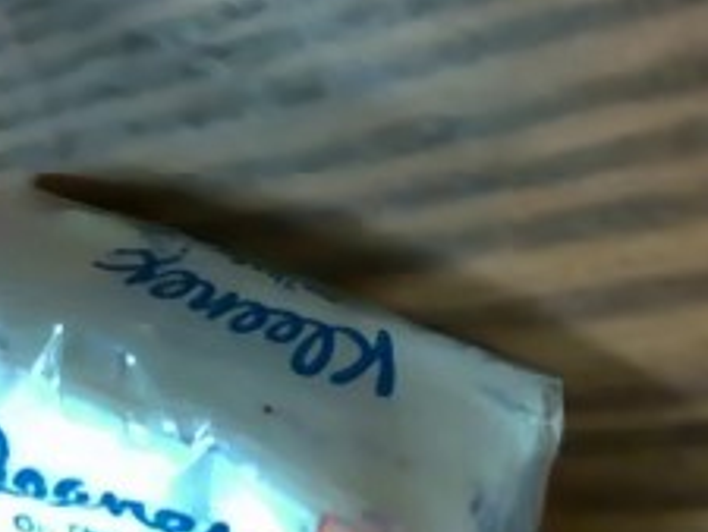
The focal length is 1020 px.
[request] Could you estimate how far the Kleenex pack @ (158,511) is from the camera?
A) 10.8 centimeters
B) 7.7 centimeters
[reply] B
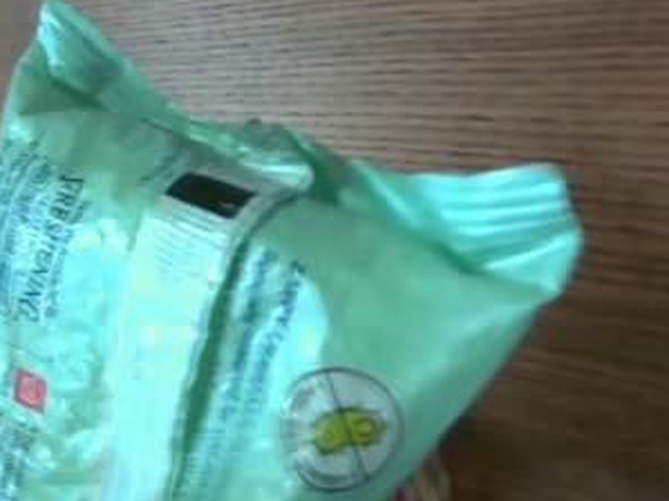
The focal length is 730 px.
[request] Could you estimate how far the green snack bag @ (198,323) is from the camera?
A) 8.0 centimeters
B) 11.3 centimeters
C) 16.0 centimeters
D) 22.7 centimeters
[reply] A
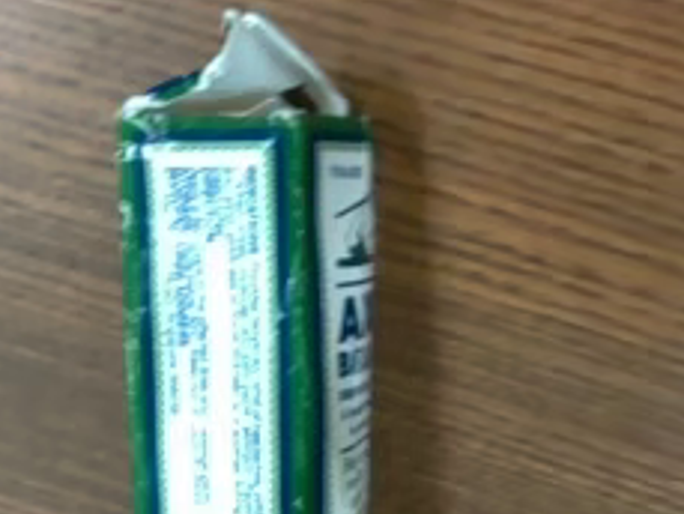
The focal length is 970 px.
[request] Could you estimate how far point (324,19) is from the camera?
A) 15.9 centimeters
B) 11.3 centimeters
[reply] A
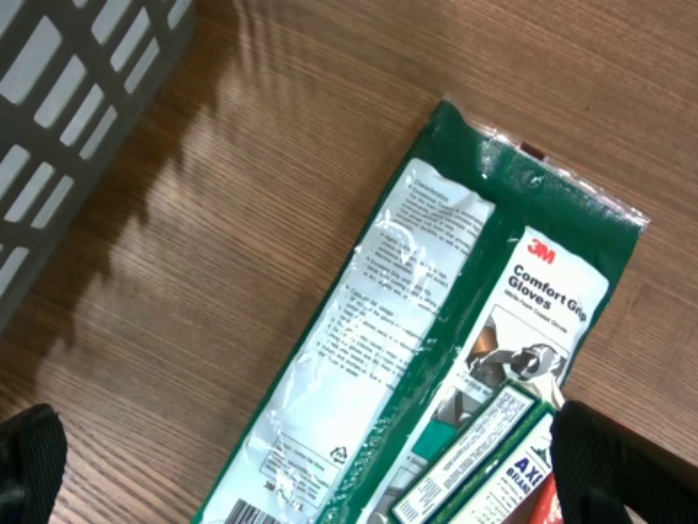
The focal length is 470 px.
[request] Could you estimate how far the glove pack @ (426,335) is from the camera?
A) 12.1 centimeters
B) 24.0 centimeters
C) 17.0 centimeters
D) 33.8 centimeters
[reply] B
